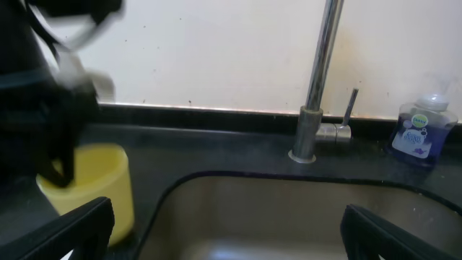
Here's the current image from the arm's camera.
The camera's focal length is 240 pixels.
**How far does the faucet @ 313,131 lie from the point of view of this shot?**
Looks like 14.9in.

**wondering how long the soap bottle @ 427,121 is**
4.7in or so.

**Give me the direct distance from the faucet @ 313,131 to the soap bottle @ 427,121.**
approx 7.4in

**Please tell me whether the yellow cup @ 98,186 or the soap bottle @ 427,121 is farther from the camera.**
The soap bottle.

